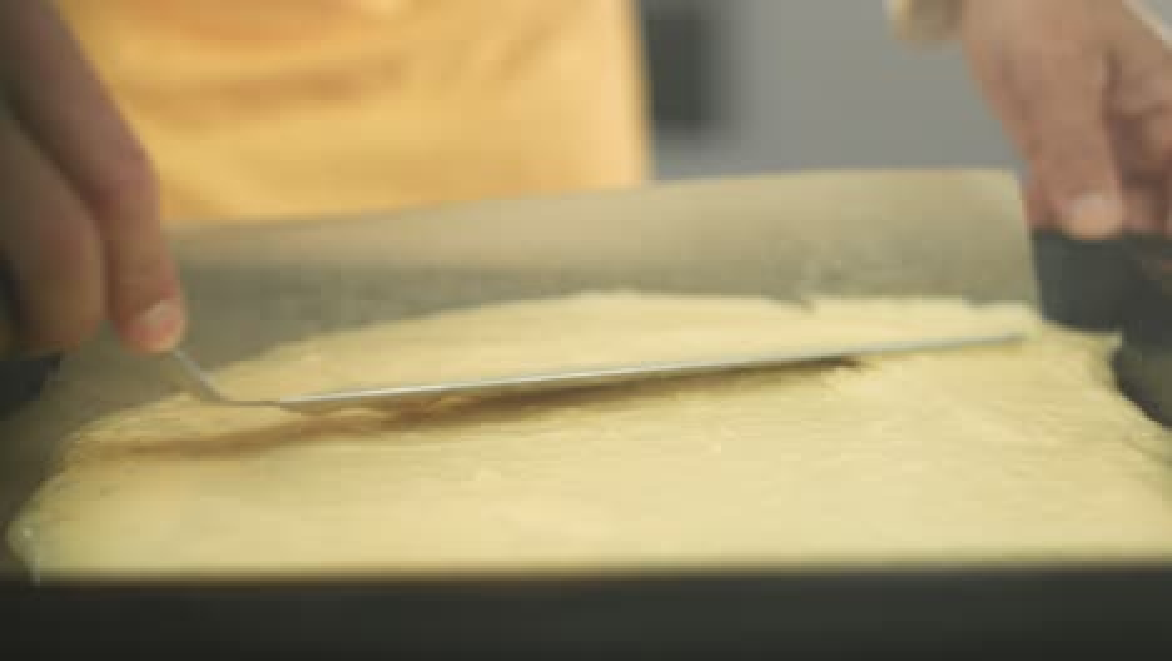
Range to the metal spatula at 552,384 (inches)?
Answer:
21.8 in
